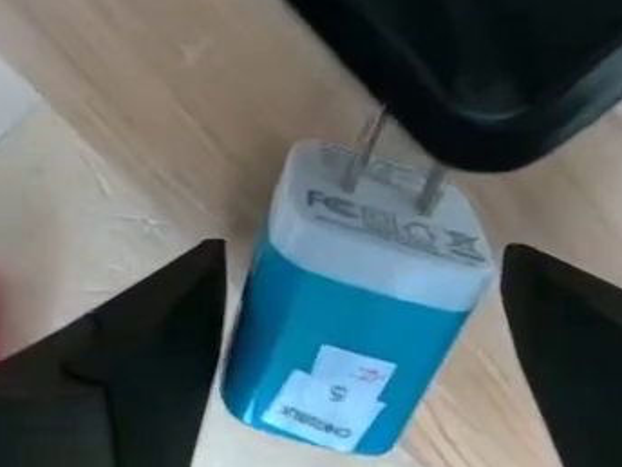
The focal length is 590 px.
| the blue charger width | 3.1 centimetres |
| real length of the blue charger | 4.6 centimetres |
| the blue charger distance from viewpoint | 7.9 centimetres |
